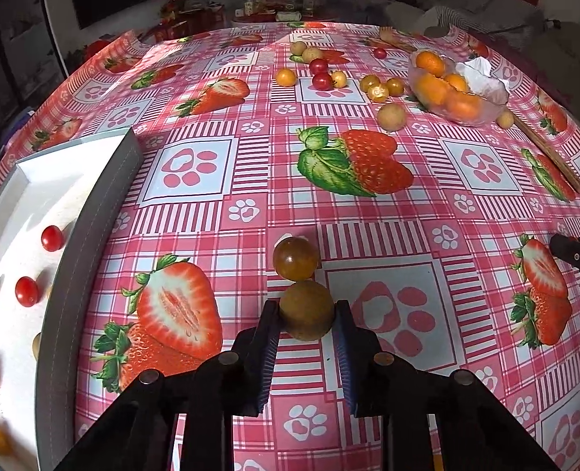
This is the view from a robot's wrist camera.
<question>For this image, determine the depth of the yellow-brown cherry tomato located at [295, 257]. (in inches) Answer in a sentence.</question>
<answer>The yellow-brown cherry tomato located at [295, 257] is at a depth of 5.0 inches.</answer>
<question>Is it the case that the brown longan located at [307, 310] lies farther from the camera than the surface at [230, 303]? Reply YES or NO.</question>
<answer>NO</answer>
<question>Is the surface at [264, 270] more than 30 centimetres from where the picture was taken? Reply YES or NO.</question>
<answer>NO</answer>
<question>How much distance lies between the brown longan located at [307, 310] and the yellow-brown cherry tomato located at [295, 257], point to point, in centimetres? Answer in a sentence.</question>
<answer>From the brown longan located at [307, 310] to the yellow-brown cherry tomato located at [295, 257] it is 2.8 centimetres.</answer>
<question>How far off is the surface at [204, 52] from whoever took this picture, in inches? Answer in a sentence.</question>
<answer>In this image, the depth of the surface at [204, 52] is roughly 14.3 inches.</answer>
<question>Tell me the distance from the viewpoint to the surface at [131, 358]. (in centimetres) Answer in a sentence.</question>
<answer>Seen from the camera, the surface at [131, 358] lies at a depth of 11.4 centimetres.</answer>
